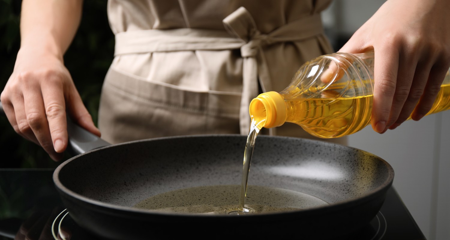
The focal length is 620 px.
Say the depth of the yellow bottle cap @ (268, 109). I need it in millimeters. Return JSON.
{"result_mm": 539}
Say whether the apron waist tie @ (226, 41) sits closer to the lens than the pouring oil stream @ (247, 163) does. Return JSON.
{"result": false}
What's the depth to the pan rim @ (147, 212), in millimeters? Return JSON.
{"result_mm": 433}
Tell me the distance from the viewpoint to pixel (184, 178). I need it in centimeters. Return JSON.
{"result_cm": 66}
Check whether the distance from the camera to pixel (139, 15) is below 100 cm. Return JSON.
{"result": true}
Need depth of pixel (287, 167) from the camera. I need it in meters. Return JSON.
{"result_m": 0.66}
